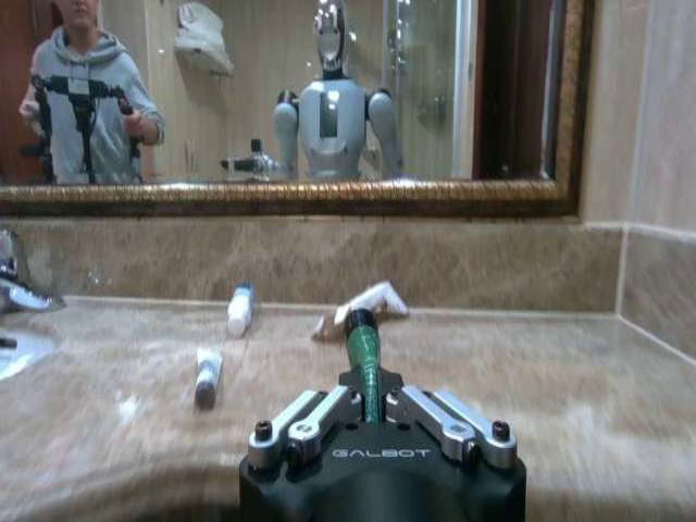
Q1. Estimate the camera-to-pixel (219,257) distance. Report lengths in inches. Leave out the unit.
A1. 27.4

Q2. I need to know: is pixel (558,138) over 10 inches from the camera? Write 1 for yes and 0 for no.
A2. 1

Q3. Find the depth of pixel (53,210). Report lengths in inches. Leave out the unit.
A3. 28.6

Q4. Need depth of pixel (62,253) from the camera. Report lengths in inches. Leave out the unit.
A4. 28.9

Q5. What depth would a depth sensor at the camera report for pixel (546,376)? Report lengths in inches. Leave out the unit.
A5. 17.1

